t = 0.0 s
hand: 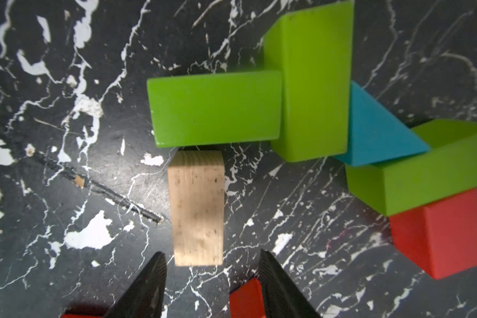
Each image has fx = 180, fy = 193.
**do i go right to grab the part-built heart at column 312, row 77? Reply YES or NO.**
YES

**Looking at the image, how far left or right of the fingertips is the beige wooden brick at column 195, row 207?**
0.4 inches left

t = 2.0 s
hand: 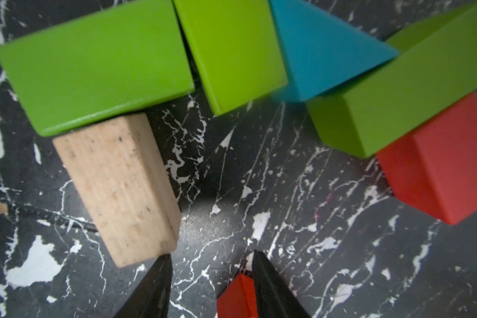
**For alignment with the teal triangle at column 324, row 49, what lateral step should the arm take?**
1.6 inches right

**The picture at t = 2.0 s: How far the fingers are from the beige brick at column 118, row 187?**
2.3 inches

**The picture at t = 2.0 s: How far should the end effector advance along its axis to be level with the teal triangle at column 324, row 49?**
0.5 inches

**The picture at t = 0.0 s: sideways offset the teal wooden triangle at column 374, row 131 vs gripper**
3.1 inches right

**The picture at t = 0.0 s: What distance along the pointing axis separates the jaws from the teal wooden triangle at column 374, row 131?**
0.9 inches

